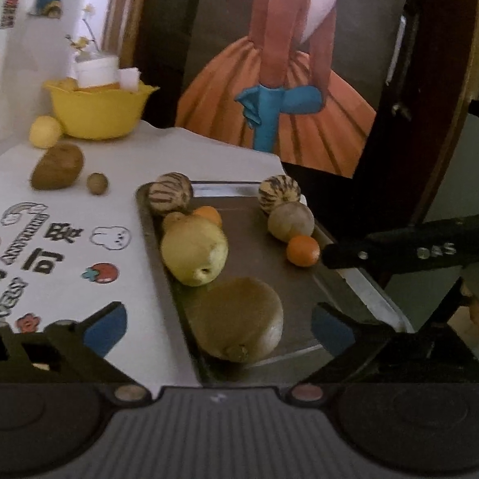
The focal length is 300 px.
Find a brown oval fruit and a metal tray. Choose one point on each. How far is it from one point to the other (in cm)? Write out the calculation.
Brown oval fruit: pixel (291, 219), depth ≈ 31.5 cm
Metal tray: pixel (257, 255), depth ≈ 30.7 cm
Gap in the image plane ≈ 5.4 cm
Depth gap = 31.5 - 30.7 = 0.8 cm
Distance = √(gap in the image plane² + depth gap²) = √(5.4² + 0.8²) = 5.5 cm
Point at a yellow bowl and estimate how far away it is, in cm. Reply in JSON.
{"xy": [101, 112], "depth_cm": 45.4}
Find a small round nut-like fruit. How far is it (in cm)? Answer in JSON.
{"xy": [97, 182], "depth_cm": 34.1}
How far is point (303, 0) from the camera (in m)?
0.640
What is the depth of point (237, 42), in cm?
72.1
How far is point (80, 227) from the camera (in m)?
0.287
